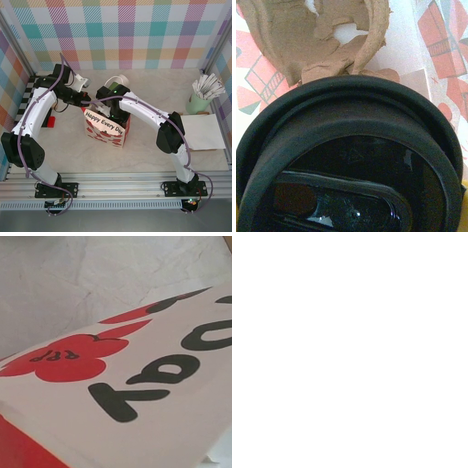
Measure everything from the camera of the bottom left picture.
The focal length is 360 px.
Prompt: Compute the depth of pixel (156, 237) in camera coordinates. (Unit: mm)
Response: 437 mm

Prompt: How far away does pixel (62, 274) sit from the point where this was shot? (Unit: mm)
Response: 359 mm

Prompt: Is the gap between the camera and pixel (215, 238) smaller than 700 mm? Return a boolean.
Response: True

